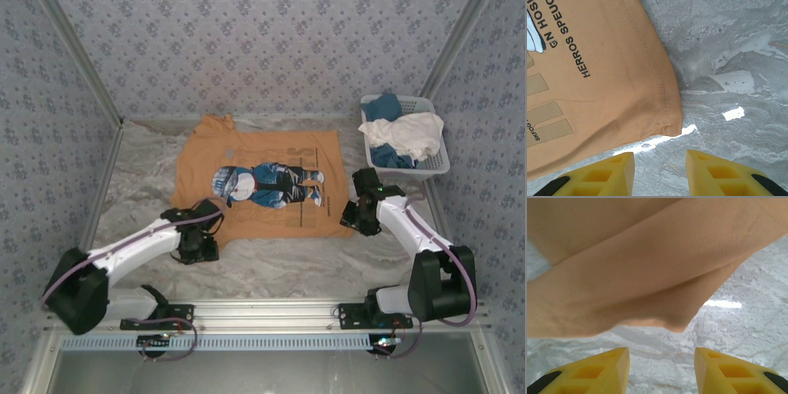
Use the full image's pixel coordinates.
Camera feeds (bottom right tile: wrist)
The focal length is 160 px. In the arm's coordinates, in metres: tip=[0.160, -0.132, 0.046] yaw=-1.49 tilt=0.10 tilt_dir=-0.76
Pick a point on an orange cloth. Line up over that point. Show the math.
Orange cloth: pixel (649, 271)
Spot straight below the gripper: (658, 325)
Offset right in the image ≈ -0.006 m
Offset up in the image ≈ 0.044 m
Image right, in the arm's axes = (cos(yaw), sin(yaw)) = (cos(-1.49), sin(-1.49)) = (0.081, -0.997)
Image up, in the arm's axes = (-sin(yaw), cos(yaw)) = (0.997, 0.081)
Move = offset right × image right + offset up × image up = -0.006 × (0.081, -0.997) + 0.044 × (0.997, 0.081) = (0.043, 0.010) m
Goal = tip + move = (0.160, -0.132) + (0.043, 0.010) = (0.203, -0.122) m
Length of the move = √(0.043² + 0.010²) = 0.044 m
Lined up to begin with (within 0.02 m)? 0.044 ≥ 0.02, so no
